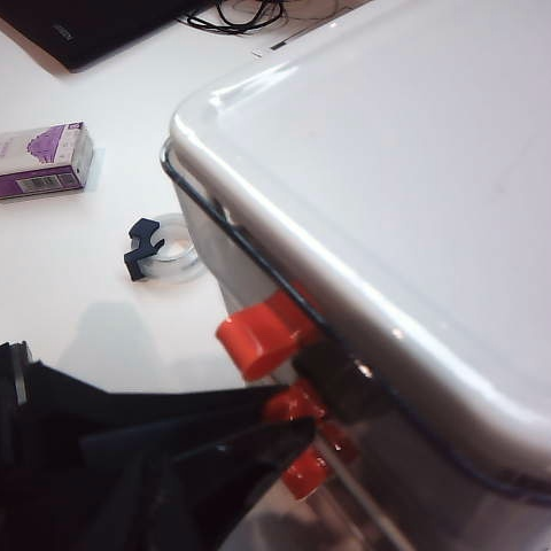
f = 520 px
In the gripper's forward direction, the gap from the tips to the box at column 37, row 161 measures 30.7 centimetres.
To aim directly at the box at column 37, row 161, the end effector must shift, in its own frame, down.
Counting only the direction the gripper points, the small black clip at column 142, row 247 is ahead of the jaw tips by 21.9 centimetres.
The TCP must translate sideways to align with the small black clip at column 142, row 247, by 3.3 centimetres to the left.
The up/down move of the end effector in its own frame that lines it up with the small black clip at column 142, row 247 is 7.2 centimetres down.
